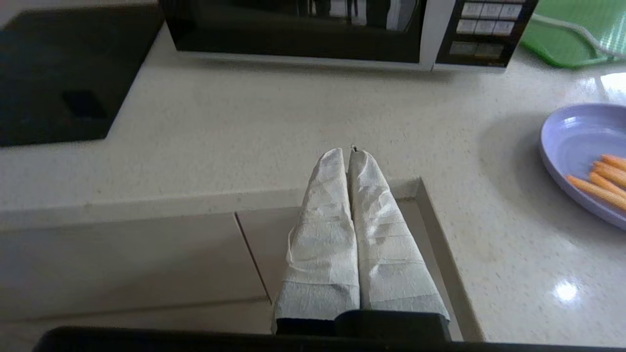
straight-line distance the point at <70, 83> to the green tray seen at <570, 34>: 81.6 cm
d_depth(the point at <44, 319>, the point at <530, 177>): 20.1 cm
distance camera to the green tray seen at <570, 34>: 53.5 cm
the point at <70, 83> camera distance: 46.5 cm
